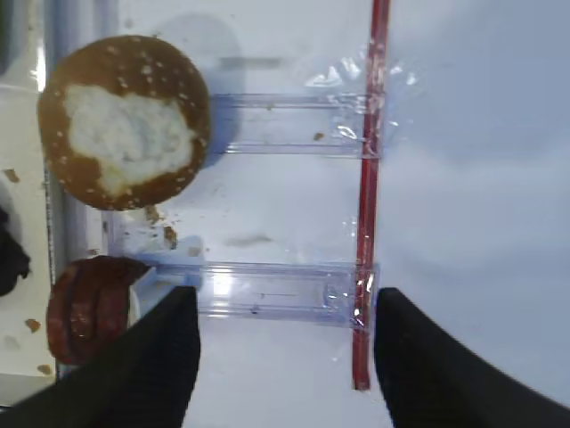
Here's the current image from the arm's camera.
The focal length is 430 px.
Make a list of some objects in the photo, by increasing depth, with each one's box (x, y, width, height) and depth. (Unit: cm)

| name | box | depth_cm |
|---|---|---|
| brown bread bun | [37, 36, 174, 174] | 20.4 |
| brown bread bun | [46, 256, 103, 109] | 23.3 |
| red strip | [353, 0, 37, 391] | 26.1 |
| clear plastic tray | [52, 0, 332, 327] | 27.6 |
| black object | [0, 208, 30, 88] | 29.0 |

